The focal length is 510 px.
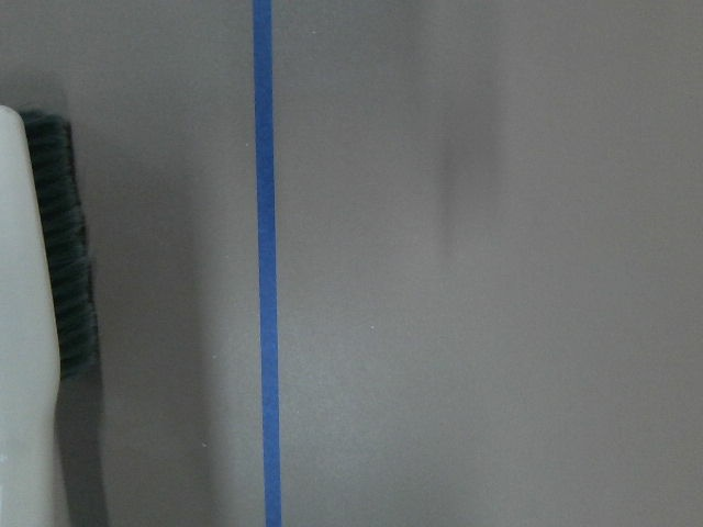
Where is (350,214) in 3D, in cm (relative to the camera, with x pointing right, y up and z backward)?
(0.0, 2.7, -29.3)

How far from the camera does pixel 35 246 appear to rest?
23.9 cm

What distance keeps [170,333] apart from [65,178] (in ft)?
0.338

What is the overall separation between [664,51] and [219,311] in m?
0.299

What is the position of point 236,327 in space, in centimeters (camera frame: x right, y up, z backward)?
(-6.8, -3.9, -29.9)

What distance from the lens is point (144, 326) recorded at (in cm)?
29.6

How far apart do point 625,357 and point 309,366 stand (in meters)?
0.198

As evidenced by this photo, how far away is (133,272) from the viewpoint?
0.954 ft

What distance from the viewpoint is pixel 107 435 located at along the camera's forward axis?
0.304 meters

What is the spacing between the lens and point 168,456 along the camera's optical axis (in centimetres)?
30.8

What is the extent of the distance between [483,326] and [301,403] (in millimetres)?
121

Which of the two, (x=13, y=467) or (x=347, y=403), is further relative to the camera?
(x=347, y=403)

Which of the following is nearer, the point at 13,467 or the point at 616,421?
the point at 13,467

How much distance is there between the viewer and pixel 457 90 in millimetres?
287

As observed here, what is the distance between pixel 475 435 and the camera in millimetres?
320

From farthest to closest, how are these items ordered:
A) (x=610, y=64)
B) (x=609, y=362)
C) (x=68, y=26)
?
(x=609, y=362)
(x=610, y=64)
(x=68, y=26)

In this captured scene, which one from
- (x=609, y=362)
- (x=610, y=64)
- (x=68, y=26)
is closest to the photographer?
(x=68, y=26)

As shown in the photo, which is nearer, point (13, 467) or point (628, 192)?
point (13, 467)

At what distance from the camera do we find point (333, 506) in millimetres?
320

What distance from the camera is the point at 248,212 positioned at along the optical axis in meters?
0.289

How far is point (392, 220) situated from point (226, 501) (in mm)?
202

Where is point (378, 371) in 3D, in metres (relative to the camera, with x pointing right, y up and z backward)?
(0.016, -0.067, -0.309)

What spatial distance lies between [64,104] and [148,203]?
68mm
